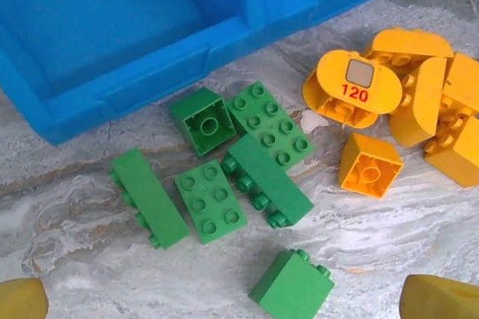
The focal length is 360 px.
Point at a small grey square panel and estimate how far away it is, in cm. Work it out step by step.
Location: (360, 72)
Endpoints: (348, 69), (371, 77)
Size in pixels = sqrt((371 - 348)^2 + (77 - 69)^2) = 24 px
Actual size ≈ 1.8 cm
Depth = focal length * actual size / size in pixels = 360 * 1.8 / 24 = 27.0 cm
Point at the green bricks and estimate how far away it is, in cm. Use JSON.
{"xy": [239, 168], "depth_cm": 23.1}
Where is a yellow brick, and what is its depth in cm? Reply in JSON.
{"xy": [354, 91], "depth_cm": 24.4}
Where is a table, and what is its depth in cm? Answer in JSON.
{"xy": [58, 217], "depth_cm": 23.8}
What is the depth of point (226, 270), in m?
0.240
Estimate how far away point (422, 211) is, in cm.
26.2
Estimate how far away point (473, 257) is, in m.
0.258
